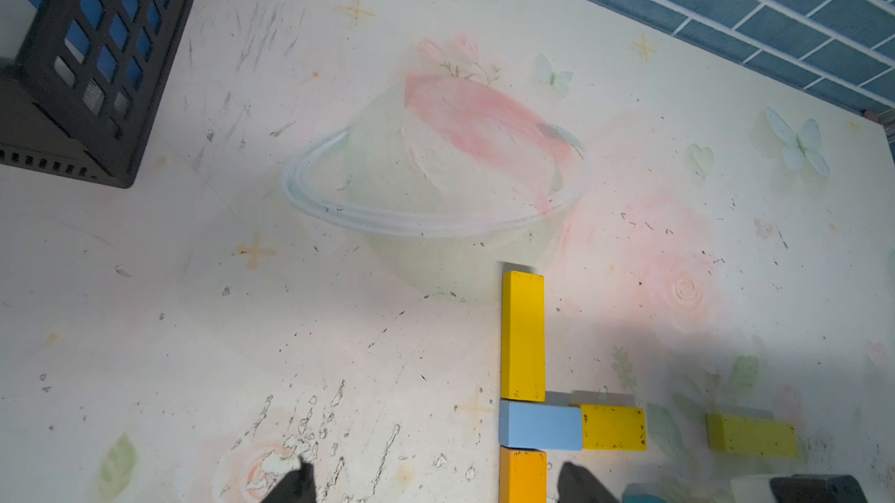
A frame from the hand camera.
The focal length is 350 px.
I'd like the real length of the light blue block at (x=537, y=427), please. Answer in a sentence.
The longest visible dimension of the light blue block at (x=537, y=427) is 6.2 cm.
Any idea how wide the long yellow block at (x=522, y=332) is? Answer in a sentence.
The real-world width of the long yellow block at (x=522, y=332) is close to 3.3 cm.
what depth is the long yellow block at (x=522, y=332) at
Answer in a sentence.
The long yellow block at (x=522, y=332) is at a depth of 26.5 cm.
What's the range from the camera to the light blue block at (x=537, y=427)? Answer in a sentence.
The light blue block at (x=537, y=427) lies at roughly 25.1 cm from the camera.
